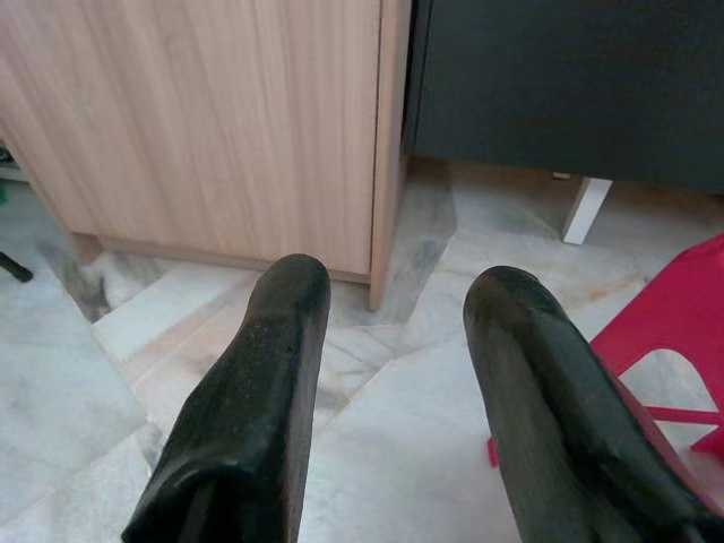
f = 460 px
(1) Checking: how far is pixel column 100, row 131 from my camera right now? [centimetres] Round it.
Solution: I'd estimate 63 cm.
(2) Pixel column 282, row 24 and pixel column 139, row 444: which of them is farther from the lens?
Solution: Probably pixel column 139, row 444.
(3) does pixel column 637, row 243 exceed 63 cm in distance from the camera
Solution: yes
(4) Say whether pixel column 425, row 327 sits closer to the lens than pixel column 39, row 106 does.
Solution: no
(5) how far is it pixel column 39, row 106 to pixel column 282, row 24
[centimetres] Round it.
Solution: About 38 cm apart.
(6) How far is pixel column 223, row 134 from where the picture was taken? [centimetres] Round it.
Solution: That's 60 cm.
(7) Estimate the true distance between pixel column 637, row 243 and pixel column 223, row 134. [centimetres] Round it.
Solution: Roughly 85 cm.
